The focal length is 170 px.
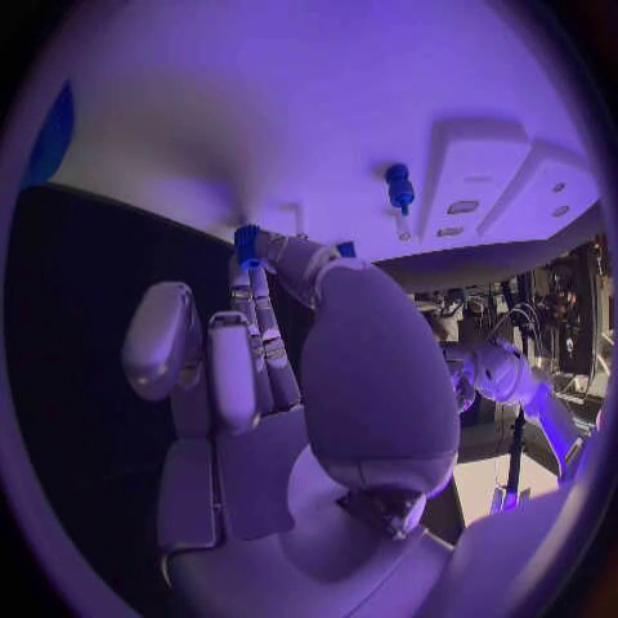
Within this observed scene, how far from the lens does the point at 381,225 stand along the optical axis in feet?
0.438

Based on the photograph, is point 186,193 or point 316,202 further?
point 316,202

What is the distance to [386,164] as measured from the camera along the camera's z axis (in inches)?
2.85

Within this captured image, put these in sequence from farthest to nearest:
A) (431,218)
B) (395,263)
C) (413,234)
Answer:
(395,263) → (413,234) → (431,218)

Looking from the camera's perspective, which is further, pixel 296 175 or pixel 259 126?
pixel 296 175

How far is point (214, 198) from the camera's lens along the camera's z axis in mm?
90

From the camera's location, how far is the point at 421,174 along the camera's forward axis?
75 mm

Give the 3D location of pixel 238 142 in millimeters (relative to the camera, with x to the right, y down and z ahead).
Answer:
(-28, -57, 58)

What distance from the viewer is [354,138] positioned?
0.199 feet

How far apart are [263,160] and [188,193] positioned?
5.0cm

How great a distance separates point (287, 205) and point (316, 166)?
1.34 inches

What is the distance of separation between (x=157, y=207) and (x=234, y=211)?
5.5cm

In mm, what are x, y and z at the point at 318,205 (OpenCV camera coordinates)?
(9, -55, 108)

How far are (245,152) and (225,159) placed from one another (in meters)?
0.010

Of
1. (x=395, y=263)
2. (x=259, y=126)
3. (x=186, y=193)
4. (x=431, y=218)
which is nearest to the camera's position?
(x=259, y=126)

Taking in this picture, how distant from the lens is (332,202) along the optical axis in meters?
0.106

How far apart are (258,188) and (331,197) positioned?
45 millimetres

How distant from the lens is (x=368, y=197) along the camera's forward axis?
0.327ft

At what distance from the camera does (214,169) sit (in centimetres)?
6.9

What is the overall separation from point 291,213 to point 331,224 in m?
0.036

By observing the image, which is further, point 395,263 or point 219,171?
point 395,263

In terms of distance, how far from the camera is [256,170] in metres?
0.076

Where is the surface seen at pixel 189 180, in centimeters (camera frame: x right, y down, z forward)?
(-6.2, -5.5, 7.1)
